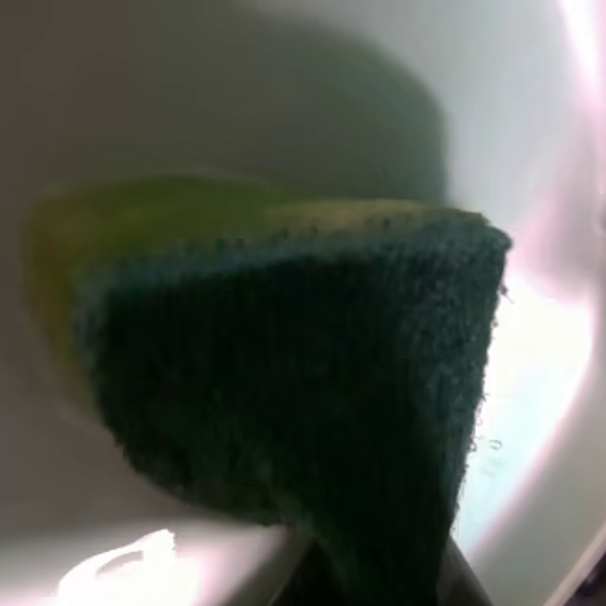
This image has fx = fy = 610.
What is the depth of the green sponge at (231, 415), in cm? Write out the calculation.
Actual size ≈ 5.1 cm
Opposite edges: (69, 394), (470, 447)
Apparent size = √((470 − 69)² + (447 − 394)²) = 404 px
Depth = focal length × actual size / apparent size = 610 × 5.1 / 404 = 7.7 cm
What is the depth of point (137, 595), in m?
0.09
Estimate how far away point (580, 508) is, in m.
0.14
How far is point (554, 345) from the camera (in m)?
0.12
